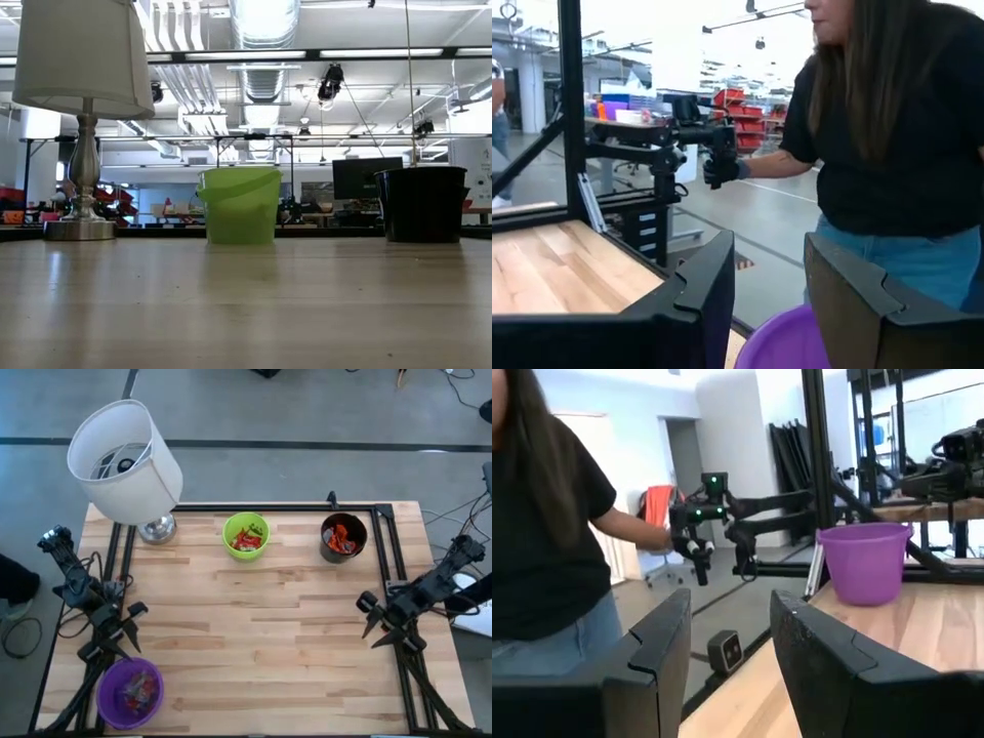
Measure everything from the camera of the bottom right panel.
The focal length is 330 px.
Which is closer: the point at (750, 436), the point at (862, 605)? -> The point at (862, 605)
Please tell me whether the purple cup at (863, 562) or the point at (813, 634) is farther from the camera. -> The purple cup at (863, 562)
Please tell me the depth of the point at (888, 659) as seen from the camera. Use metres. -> Approximately 0.067 m
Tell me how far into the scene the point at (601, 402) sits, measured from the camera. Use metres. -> Approximately 4.097 m
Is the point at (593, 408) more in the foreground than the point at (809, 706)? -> No
